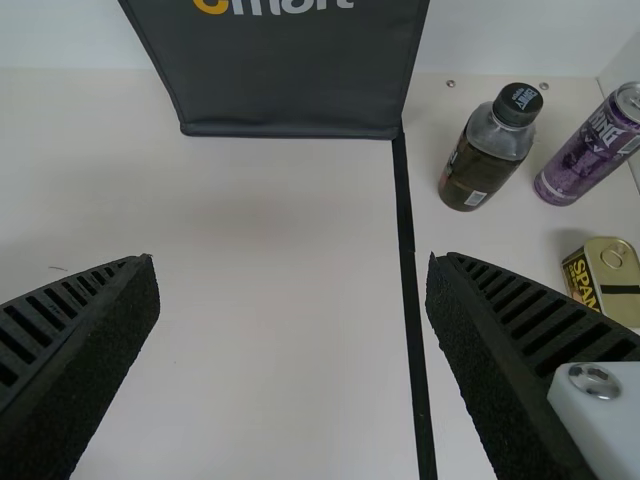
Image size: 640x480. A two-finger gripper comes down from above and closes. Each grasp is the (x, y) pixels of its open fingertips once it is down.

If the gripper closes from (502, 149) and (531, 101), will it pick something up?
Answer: Yes

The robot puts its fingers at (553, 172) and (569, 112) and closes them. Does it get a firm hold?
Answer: No

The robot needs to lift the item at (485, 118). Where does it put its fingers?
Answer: [[463, 102], [541, 150]]

